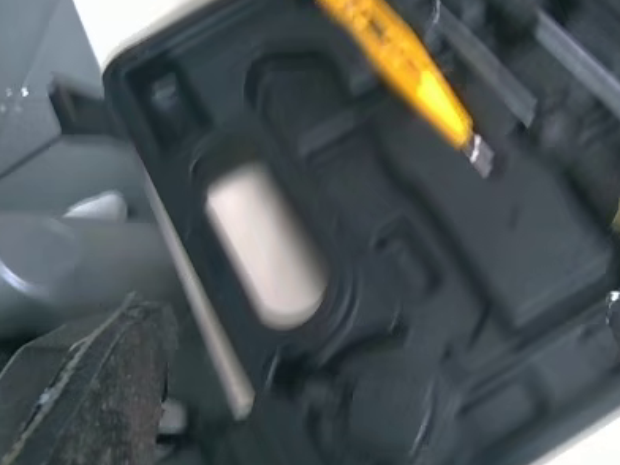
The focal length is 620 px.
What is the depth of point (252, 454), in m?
0.185
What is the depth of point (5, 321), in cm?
39.4
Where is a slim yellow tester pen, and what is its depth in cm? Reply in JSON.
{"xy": [393, 45], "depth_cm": 25.0}
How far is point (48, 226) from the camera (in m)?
0.425
